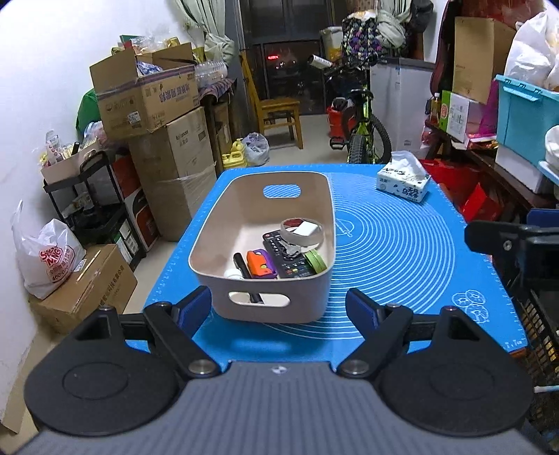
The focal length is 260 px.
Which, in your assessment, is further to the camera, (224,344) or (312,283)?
(224,344)

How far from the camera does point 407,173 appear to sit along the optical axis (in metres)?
0.624

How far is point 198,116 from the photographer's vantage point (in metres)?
1.219

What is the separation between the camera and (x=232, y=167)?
1.701 meters

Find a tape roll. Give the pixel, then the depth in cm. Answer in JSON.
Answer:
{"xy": [302, 231], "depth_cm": 51.5}

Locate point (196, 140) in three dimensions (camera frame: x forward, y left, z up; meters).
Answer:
(1.207, 0.422, 0.437)

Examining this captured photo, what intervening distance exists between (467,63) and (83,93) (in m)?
2.070

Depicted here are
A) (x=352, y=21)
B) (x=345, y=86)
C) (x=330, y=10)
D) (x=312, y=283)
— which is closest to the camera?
(x=312, y=283)

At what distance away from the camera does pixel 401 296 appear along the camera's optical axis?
395 millimetres

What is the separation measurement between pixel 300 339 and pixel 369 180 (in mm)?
531

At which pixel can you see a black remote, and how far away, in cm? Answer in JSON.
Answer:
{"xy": [286, 259], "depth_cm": 46.1}

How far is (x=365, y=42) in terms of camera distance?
5.577 ft

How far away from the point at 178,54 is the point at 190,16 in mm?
894

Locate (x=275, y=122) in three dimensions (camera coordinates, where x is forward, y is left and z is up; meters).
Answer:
(2.767, 0.057, 1.185)

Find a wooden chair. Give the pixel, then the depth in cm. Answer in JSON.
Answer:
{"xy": [276, 108], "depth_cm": 204.7}

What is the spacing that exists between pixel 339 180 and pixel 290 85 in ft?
9.279

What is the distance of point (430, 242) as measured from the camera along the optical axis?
0.490m

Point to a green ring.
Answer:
[316, 261]

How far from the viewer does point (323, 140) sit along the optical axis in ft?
7.988

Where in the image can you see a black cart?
[91,202]

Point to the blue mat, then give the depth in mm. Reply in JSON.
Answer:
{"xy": [402, 252], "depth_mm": 476}

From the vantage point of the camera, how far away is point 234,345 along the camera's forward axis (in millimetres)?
356

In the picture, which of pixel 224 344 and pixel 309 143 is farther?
pixel 309 143
